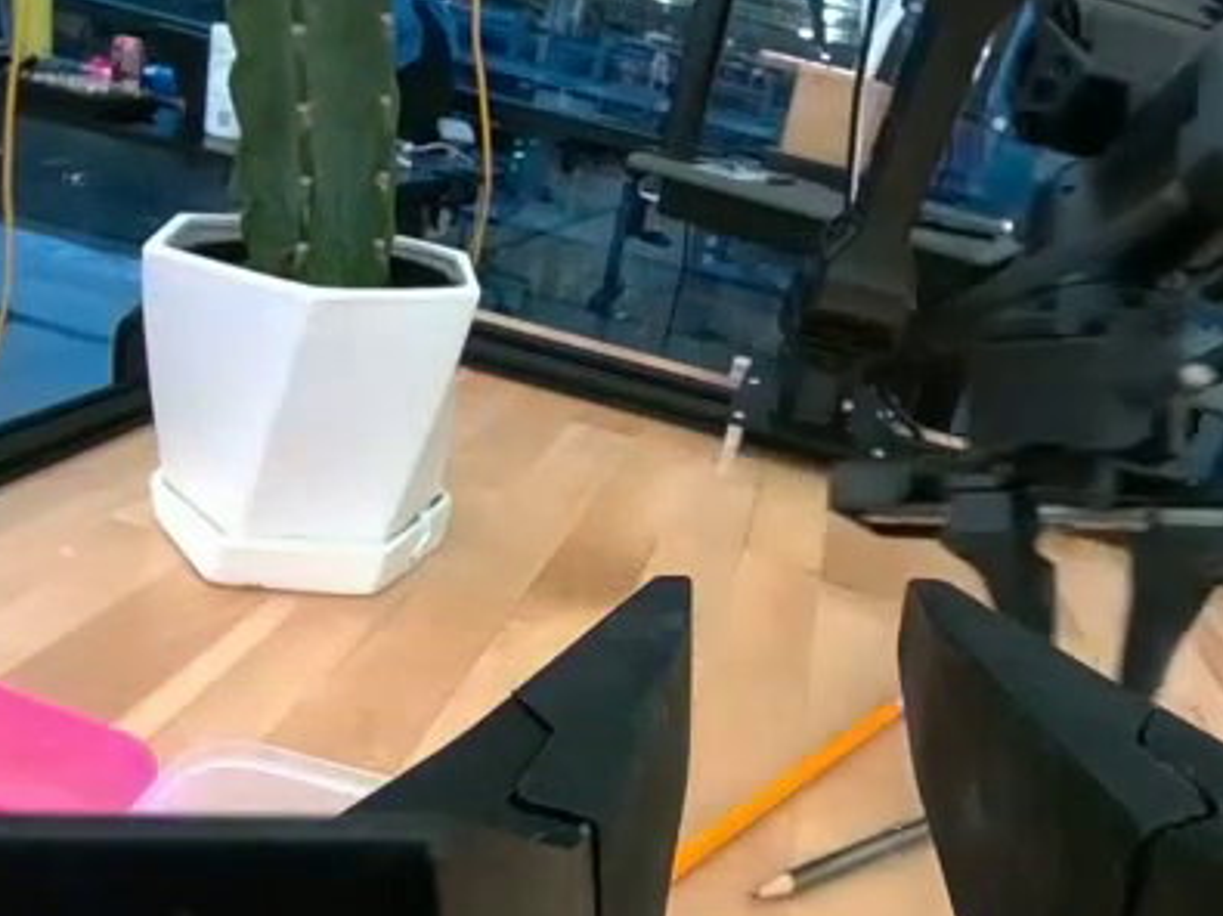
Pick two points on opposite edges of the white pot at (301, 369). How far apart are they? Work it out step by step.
Actual size: about 12.0 cm
Opposite edges: (153, 389), (447, 429)
Size in pixels = sqrt((447 - 153)^2 + (429 - 389)^2) = 297 px
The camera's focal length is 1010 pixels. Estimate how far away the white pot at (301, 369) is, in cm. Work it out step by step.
Distance from the camera = focal length * actual size / size in pixels = 1010 * 12.0 / 297 = 40.8 cm
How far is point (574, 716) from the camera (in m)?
0.072
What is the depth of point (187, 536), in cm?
43.0
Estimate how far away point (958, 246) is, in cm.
119.0
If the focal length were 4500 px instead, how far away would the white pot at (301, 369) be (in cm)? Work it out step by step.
Distance from the camera = focal length * actual size / size in pixels = 4500 * 12.0 / 297 = 181.8 cm
